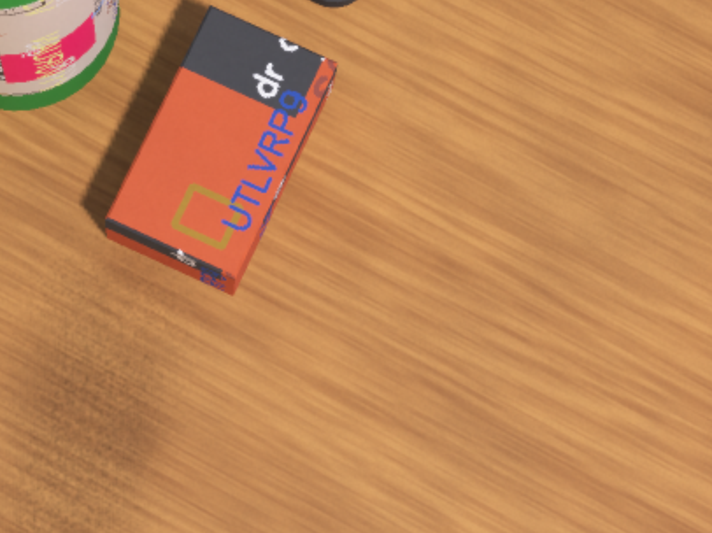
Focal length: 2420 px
Query: Determine the distance from the spot at pixel (200, 39) to the box @ (220, 149). [cm]
Result: 3.1 cm
Query: please estimate depth for the box @ (220, 149)
[cm]
Result: 63.9 cm
Query: distance from camera to the spot at pixel (300, 92) (cm)?
Result: 64.4 cm
Query: please estimate depth for the spot at pixel (11, 86)
[cm]
Result: 63.9 cm
Query: Depth of the spot at pixel (160, 176) from the viewer (cm)?
Result: 63.6 cm
Query: Give me the depth of the spot at pixel (200, 39). [cm]
Result: 64.5 cm
Query: Depth estimate for the spot at pixel (656, 386), please. [cm]
Result: 65.8 cm
Query: Please report the distance between the lens and the spot at pixel (95, 342). [cm]
Result: 65.0 cm
